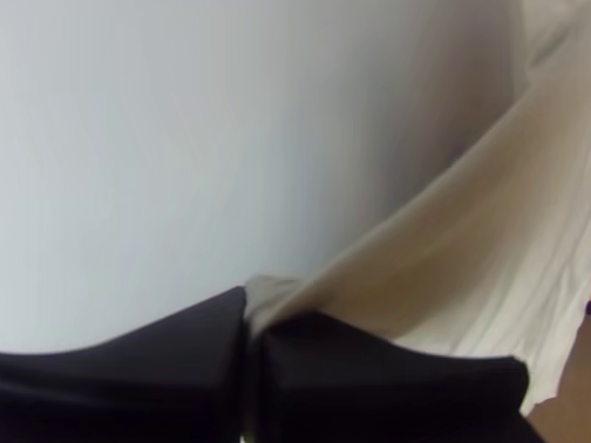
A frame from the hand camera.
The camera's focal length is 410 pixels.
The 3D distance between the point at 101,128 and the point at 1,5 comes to 18.8 centimeters.
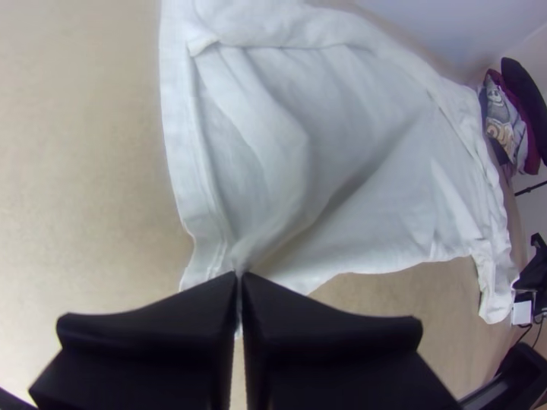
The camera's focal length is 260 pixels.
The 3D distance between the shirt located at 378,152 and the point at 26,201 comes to 27.5 centimeters.
